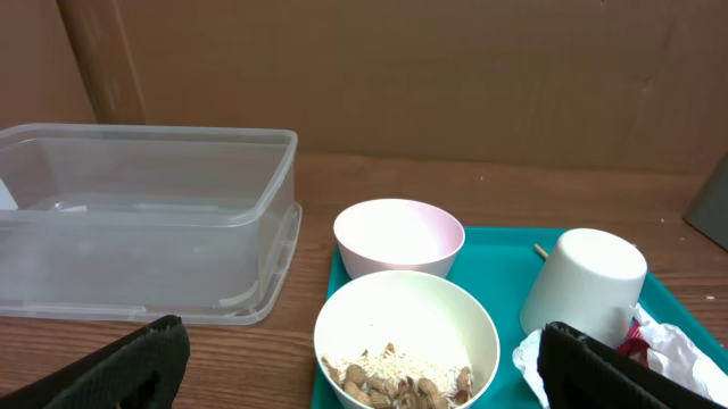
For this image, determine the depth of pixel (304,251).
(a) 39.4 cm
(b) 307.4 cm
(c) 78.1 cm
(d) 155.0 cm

a

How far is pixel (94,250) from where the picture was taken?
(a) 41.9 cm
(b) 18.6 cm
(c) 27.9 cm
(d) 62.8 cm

c

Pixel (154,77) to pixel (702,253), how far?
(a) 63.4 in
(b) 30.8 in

b

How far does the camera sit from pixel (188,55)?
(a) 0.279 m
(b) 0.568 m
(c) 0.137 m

b

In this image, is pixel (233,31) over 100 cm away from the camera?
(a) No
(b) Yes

a

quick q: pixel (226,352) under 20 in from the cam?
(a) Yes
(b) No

a

